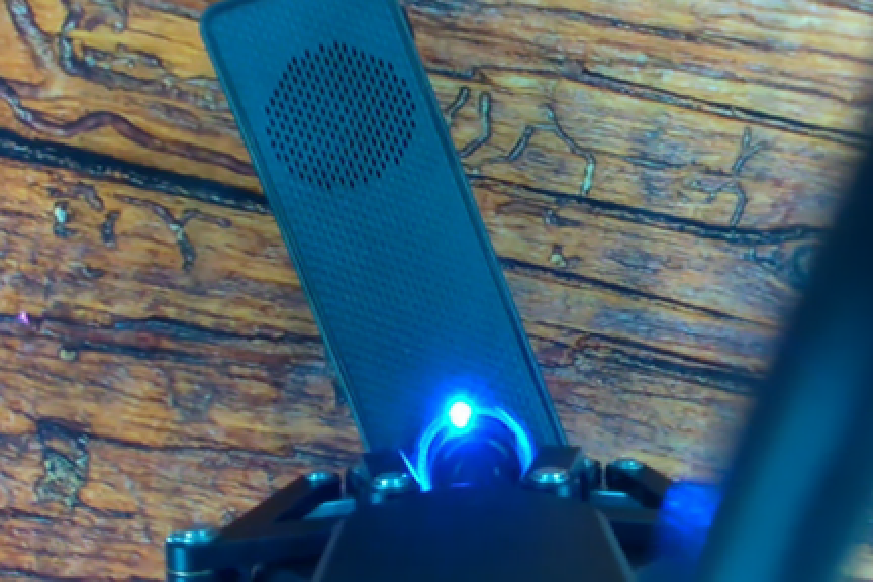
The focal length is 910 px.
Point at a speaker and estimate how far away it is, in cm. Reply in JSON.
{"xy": [310, 43], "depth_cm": 27.4}
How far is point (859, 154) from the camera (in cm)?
34.0
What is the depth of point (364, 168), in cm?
27.7
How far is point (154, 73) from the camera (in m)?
0.331
